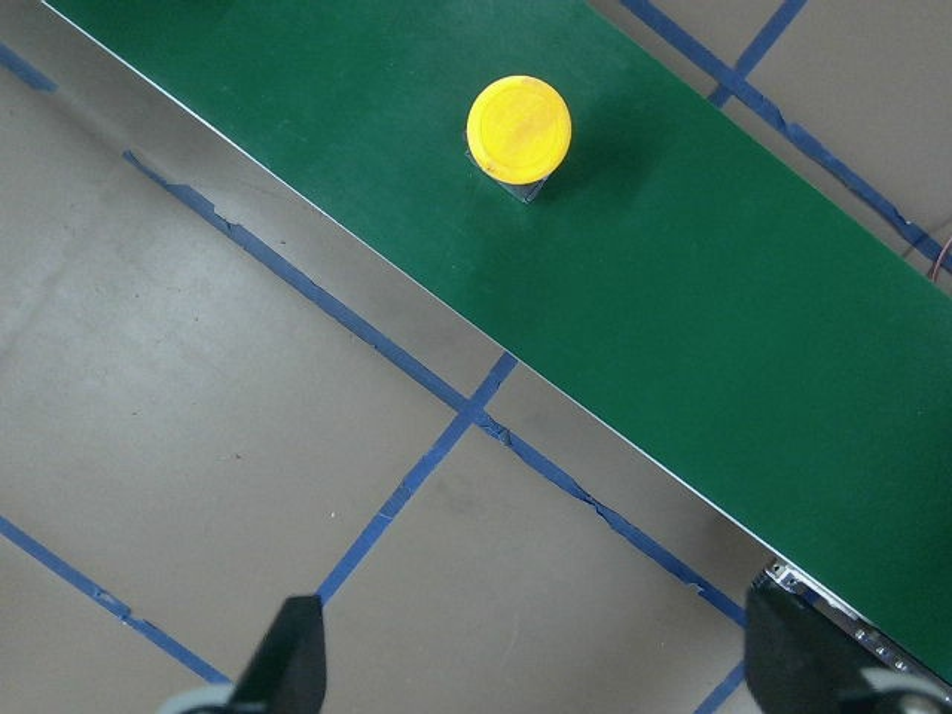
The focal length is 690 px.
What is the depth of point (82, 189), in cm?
40.4
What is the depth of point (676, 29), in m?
0.383
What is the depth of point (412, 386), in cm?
41.7
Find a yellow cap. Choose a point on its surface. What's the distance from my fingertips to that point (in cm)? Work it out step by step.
Where the fingertips would meet: at (529, 606), depth ≈ 16.0 cm
Yellow cap: at (516, 125), depth ≈ 25.8 cm
Ahead = object depth − fingertip depth = 25.8 − 16.0 = 9.8 cm
Right of the fingertips ≈ 0.2 cm
Down from the fingertips ≈ -14.4 cm
Total distance = √(ahead² + right² + down²) = √(9.8² + 0.2² + (-14.4)²) = 17.4 cm
